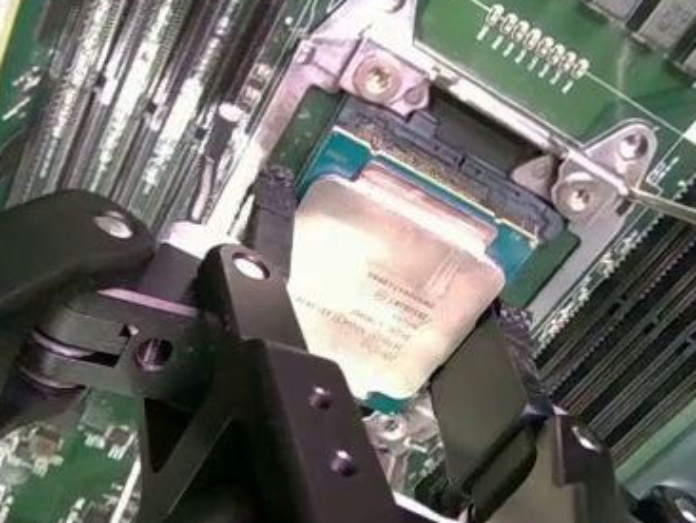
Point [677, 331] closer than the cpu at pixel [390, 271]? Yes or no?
no

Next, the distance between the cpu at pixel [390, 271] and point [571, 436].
Close to 0.047 metres.

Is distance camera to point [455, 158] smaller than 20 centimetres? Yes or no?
yes

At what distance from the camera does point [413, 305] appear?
Looks like 0.149 metres.

